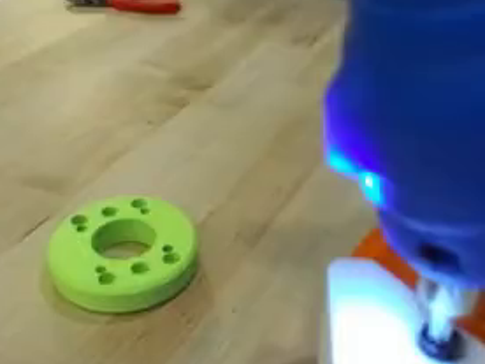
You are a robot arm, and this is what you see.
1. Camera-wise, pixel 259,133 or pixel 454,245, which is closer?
Pixel 454,245.
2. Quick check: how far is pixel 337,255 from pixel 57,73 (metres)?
Looks like 0.342 m.
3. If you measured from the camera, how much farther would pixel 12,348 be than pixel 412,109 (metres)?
Around 0.250 m deeper.
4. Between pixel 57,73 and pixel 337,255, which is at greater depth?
Pixel 57,73.
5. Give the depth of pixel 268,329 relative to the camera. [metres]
I'd say 0.365 m.
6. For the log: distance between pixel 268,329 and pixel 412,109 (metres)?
It comes to 0.279 m.
